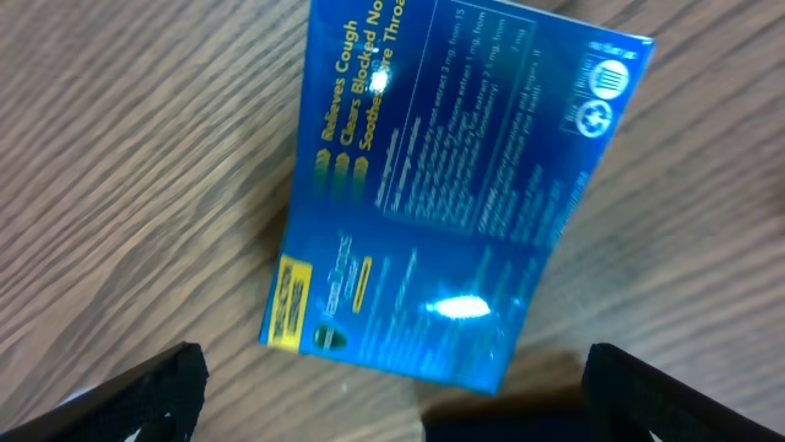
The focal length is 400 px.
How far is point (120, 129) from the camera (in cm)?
13.8
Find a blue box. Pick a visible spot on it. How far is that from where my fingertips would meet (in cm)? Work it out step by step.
Where the fingertips would meet: at (387, 365), depth ≈ 9.5 cm
Blue box: at (467, 93), depth ≈ 9.6 cm
Forward = object depth - fingertip depth = 9.6 - 9.5 = 0.1 cm
Right of the fingertips ≈ 1.9 cm
Down from the fingertips ≈ -6.5 cm
Straight-line distance = sqrt(forward^2 + right^2 + down^2) = sqrt(0.1^2 + 1.9^2 + (-6.5)^2) = 6.8 cm
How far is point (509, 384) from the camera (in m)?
0.165
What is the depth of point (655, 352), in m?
0.156
